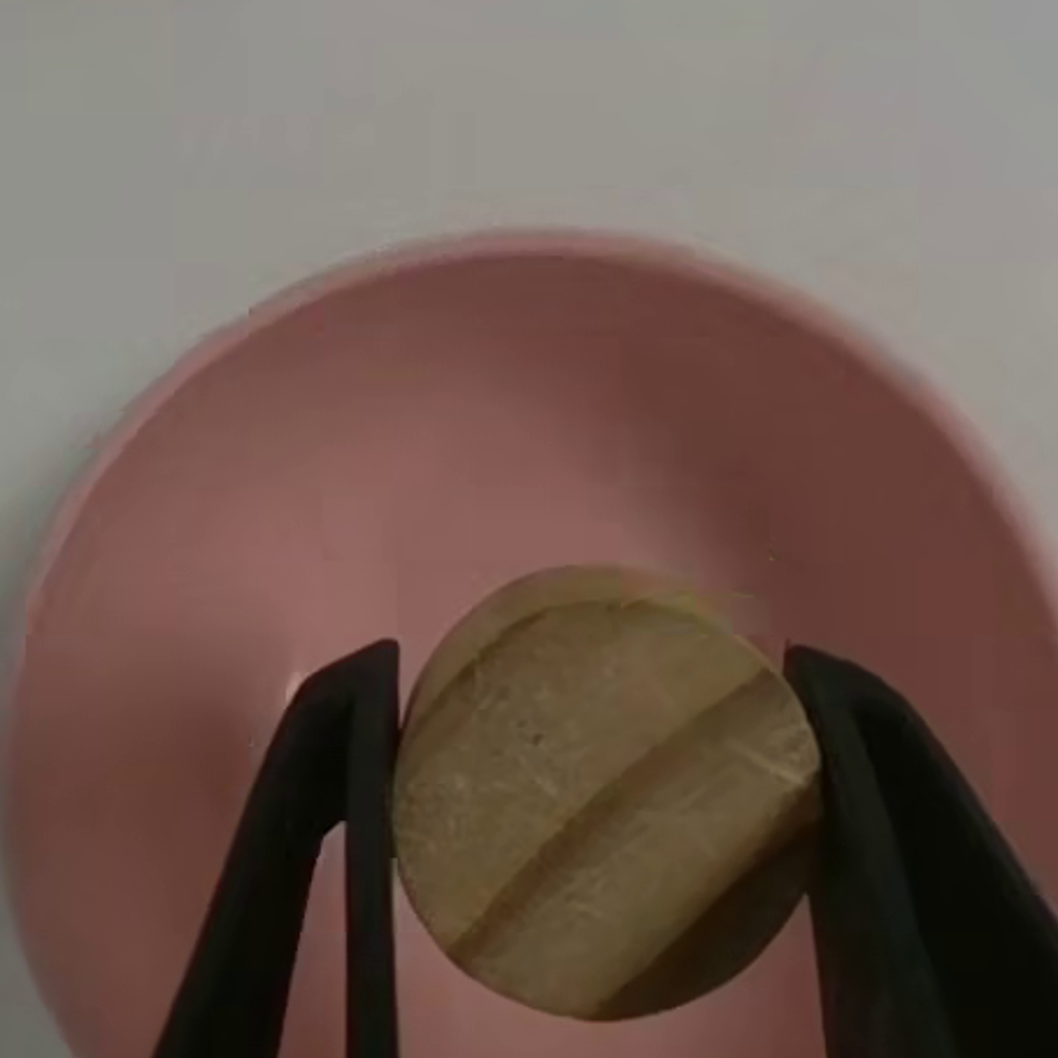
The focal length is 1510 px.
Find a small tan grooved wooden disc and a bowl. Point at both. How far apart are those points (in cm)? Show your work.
Small tan grooved wooden disc: pixel (612, 766), depth ≈ 10.2 cm
Bowl: pixel (508, 405), depth ≈ 23.8 cm
Difference in the image plane ≈ 5.5 cm
Depth difference = 23.8 − 10.2 = 13.6 cm
Straight-line distance = √(difference in the image plane² + depth difference²) = √(5.5² + 13.6²) = 14.7 cm
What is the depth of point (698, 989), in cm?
10.6
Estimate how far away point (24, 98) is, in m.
0.272
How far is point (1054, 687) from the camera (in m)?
0.192
